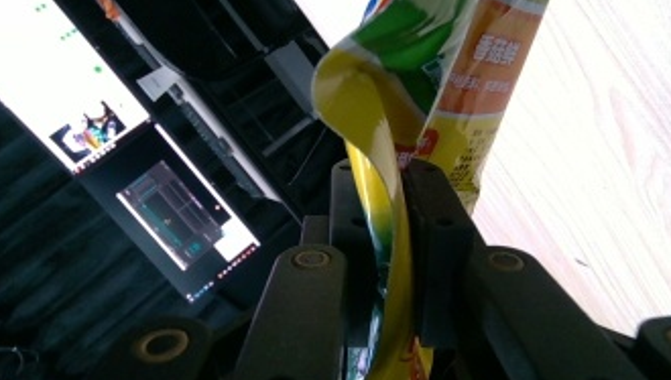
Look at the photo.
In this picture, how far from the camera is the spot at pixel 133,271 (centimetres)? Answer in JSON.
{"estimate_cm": 210.3}
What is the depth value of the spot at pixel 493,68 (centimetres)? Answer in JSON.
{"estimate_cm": 12.6}
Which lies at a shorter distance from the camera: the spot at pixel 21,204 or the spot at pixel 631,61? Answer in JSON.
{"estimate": "spot at pixel 631,61"}
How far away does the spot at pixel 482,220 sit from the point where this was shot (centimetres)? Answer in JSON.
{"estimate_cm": 58.1}
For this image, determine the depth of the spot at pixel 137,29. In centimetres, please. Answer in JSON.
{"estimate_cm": 115.6}
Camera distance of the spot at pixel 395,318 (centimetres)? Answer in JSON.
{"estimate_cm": 8.2}
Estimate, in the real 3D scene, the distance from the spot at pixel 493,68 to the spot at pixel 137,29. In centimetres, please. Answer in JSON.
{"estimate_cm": 122.8}
